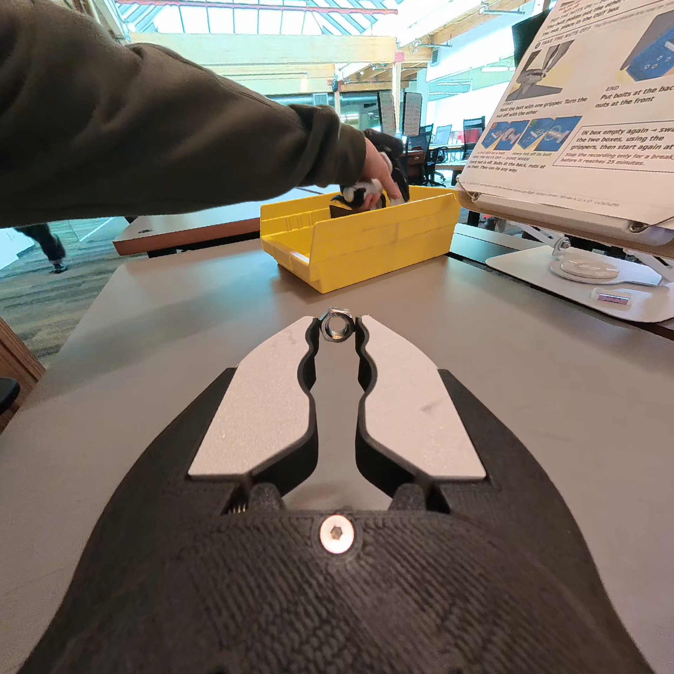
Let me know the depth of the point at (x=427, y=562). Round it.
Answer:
Roughly 2 in.
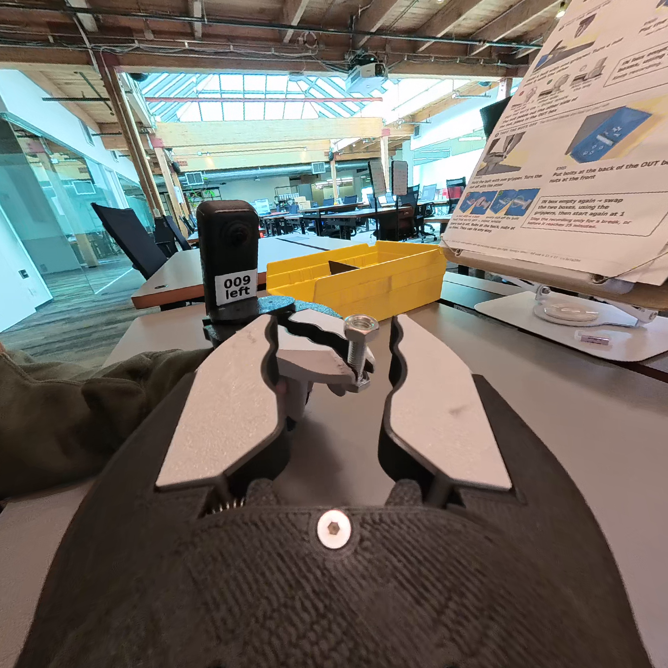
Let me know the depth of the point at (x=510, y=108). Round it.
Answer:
Roughly 17 in.
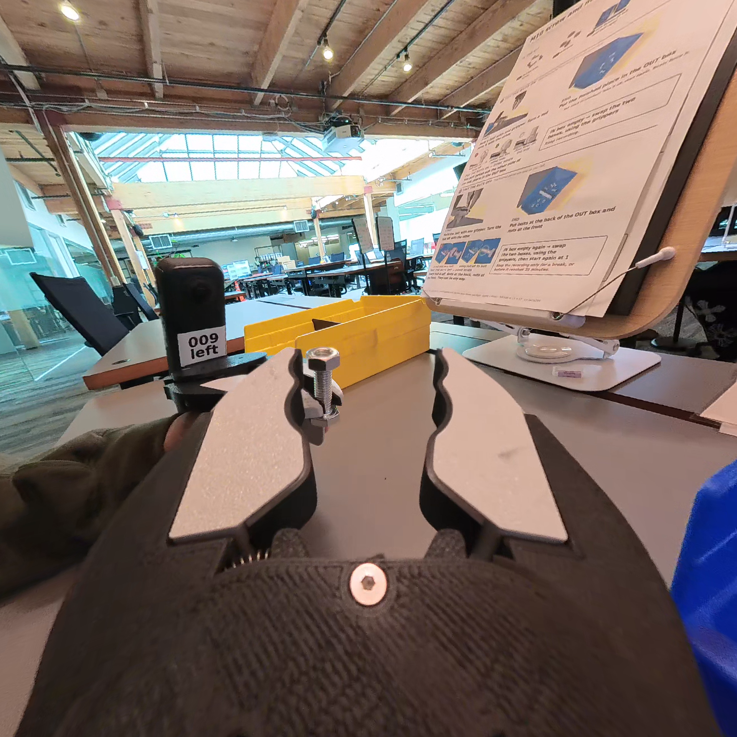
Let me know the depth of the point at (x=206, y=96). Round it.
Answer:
Roughly 163 in.
